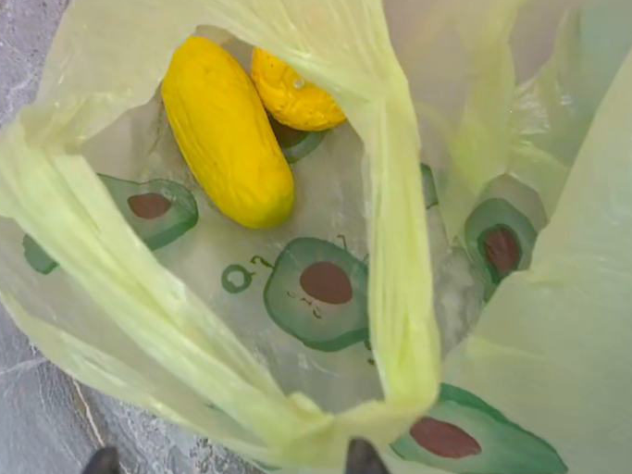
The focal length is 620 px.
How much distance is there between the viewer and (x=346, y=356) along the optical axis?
309 mm

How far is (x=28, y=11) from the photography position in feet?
1.267

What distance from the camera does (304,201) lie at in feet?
1.140

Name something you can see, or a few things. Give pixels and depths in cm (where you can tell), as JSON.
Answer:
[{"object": "long yellow fruit", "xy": [225, 132], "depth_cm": 31.2}, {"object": "round yellow-orange fruit", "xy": [294, 91]}]

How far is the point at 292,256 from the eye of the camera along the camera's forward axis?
330 mm

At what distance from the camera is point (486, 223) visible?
344 mm

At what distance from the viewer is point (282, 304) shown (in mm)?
317
